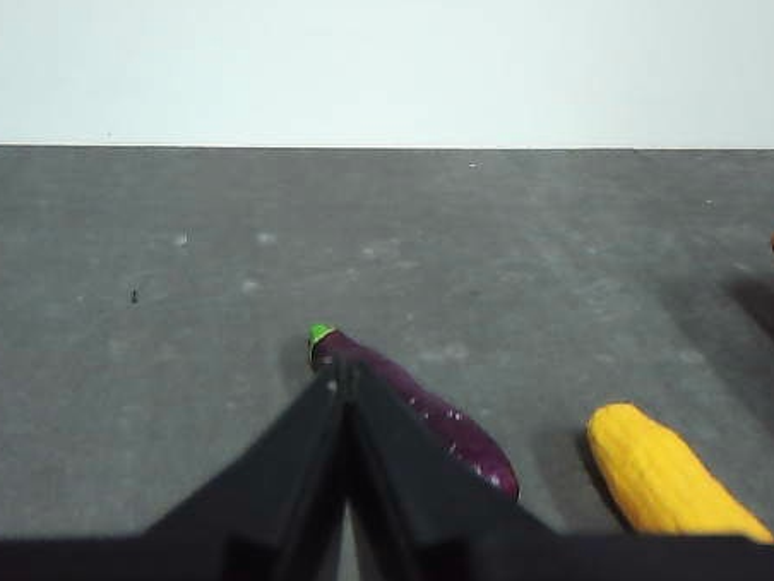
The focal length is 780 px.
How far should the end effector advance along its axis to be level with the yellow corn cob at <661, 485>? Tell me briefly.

Roughly 6.6 inches ahead of the tips.

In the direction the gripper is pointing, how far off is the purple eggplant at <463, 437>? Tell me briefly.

Still 7.4 inches.

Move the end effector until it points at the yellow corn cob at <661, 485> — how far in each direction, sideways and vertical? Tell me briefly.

Correction is 5.5 inches right and 6.1 inches down.

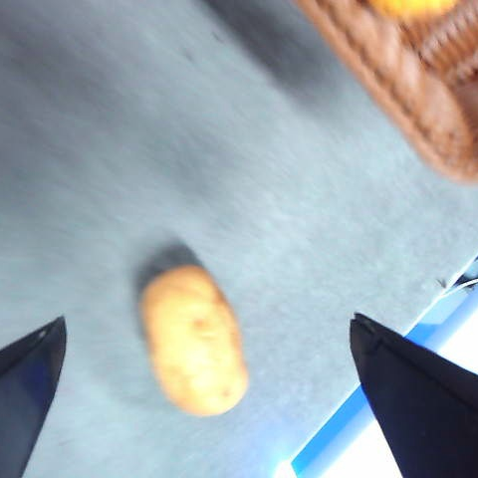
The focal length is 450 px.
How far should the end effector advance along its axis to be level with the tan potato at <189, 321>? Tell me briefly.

Roughly 4.8 inches ahead of the tips.

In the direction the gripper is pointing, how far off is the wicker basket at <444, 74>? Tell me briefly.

Still 6.3 inches.

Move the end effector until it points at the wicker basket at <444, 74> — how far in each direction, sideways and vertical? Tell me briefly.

Correction is 5.3 inches right and 2.7 inches up.

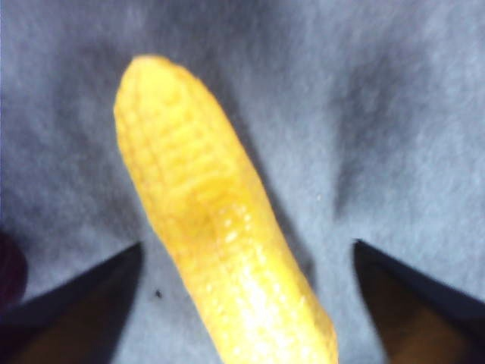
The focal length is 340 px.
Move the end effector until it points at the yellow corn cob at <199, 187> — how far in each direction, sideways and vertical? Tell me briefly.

Correction is 0.6 inches left and 1.4 inches up.

